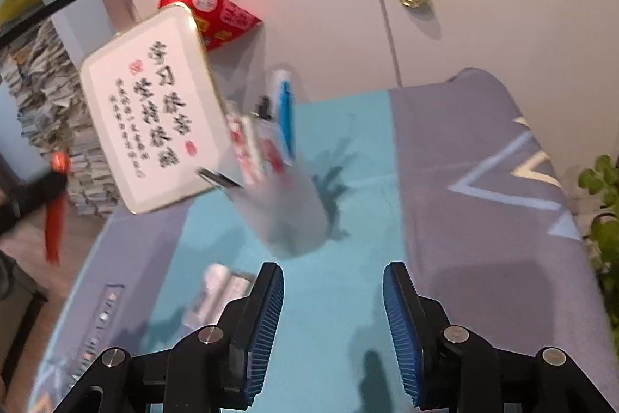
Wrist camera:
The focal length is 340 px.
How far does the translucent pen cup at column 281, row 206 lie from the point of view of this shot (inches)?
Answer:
10.2 inches.
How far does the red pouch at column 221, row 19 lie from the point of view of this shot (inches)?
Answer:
20.5 inches.
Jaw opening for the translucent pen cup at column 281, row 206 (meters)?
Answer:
0.065 meters.
